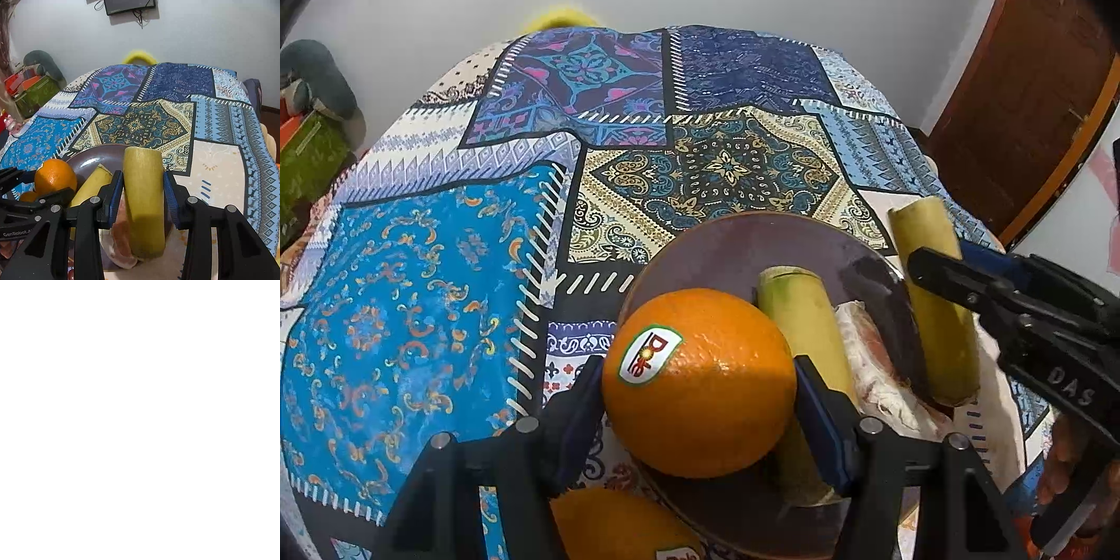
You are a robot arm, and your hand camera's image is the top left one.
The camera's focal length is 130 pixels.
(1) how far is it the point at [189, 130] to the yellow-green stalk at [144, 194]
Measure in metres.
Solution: 0.181 m
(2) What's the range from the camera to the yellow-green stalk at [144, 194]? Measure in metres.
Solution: 0.098 m
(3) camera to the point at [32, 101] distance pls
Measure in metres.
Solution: 0.984 m
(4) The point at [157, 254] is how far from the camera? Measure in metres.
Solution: 0.091 m
